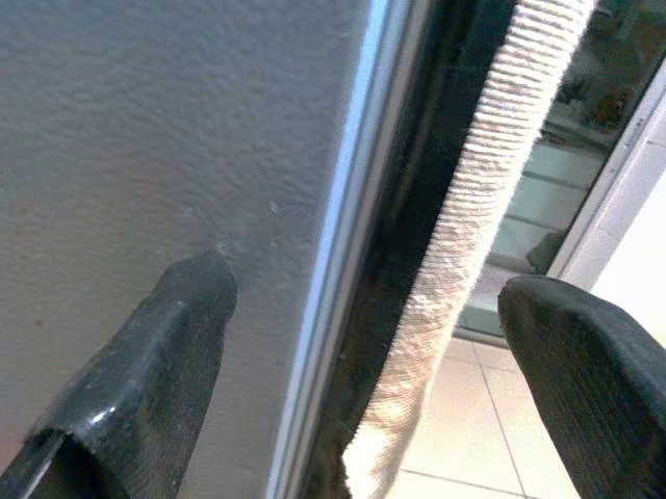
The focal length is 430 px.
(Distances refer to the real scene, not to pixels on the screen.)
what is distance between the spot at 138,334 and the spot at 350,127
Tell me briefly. Estimated: 57 mm.
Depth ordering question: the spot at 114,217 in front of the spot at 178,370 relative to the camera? No
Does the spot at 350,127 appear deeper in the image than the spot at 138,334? Yes
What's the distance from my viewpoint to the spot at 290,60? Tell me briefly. 81 mm from the camera.
